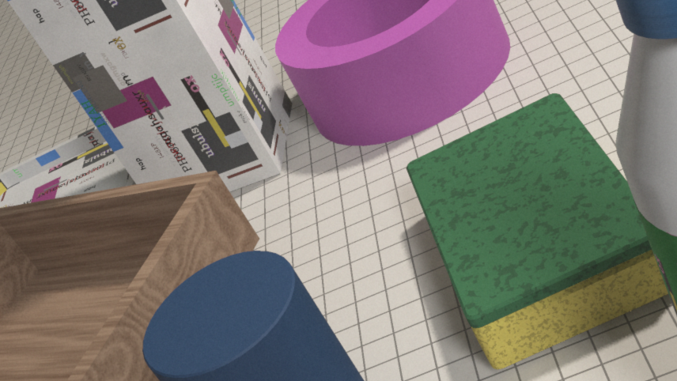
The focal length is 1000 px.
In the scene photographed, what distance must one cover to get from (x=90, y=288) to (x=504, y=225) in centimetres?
23.8

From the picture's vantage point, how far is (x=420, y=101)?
478 mm

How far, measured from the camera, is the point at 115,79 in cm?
48.7

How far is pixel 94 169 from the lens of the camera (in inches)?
24.24

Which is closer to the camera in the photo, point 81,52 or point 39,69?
point 81,52

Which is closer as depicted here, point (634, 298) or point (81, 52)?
point (634, 298)

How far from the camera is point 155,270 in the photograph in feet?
1.351

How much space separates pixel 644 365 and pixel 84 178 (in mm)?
394

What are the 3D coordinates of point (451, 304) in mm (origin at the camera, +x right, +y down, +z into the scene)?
(43, 43, 379)

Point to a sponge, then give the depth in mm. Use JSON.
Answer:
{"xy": [535, 230], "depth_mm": 346}

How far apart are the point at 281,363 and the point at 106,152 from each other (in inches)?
13.76

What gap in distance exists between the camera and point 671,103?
21.0 centimetres

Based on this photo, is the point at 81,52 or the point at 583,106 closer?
the point at 583,106

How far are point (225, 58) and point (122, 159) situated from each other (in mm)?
76

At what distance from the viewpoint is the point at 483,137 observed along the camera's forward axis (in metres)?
0.406

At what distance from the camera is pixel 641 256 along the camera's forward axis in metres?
0.324

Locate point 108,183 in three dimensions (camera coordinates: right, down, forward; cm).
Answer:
(-13.5, -0.4, 59.1)

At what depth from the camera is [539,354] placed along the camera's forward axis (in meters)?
0.339
